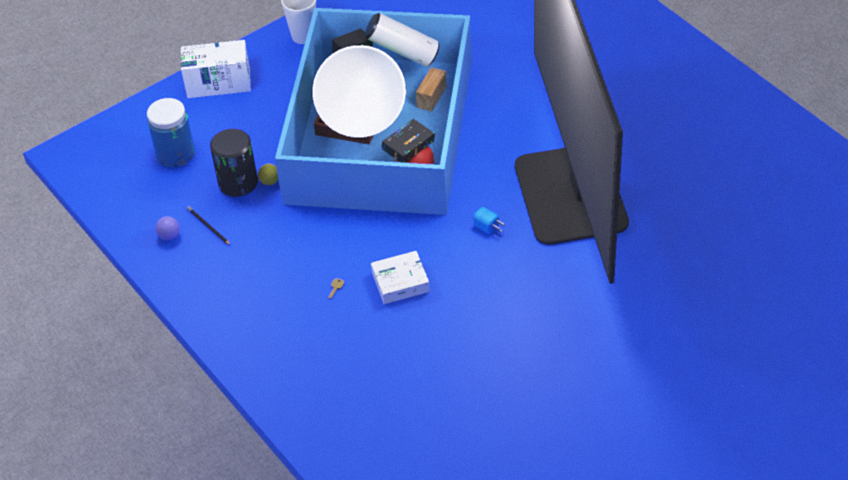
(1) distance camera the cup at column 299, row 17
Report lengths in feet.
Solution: 10.5 ft.
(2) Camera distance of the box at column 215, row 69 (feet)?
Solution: 10.3 ft.
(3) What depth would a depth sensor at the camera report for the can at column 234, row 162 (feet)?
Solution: 9.6 ft.
